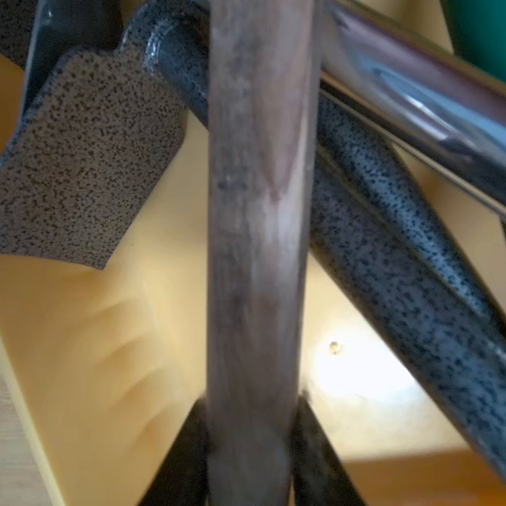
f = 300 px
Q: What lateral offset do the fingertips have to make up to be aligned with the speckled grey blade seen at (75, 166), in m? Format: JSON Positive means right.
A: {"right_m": -0.069}
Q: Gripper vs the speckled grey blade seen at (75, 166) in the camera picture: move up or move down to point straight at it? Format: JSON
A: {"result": "up"}
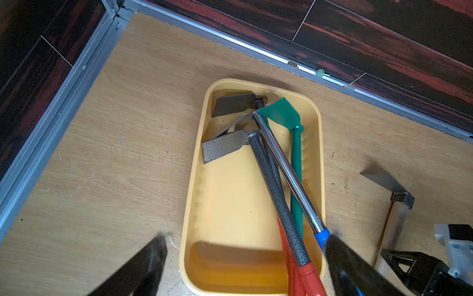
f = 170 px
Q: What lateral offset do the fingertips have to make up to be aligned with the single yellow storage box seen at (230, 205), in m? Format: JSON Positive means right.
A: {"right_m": -0.022}
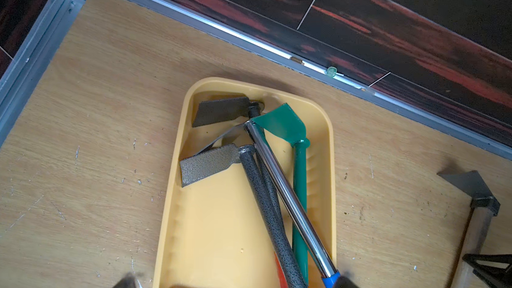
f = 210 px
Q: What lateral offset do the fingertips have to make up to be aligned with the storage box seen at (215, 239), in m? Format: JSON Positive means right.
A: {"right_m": -0.023}
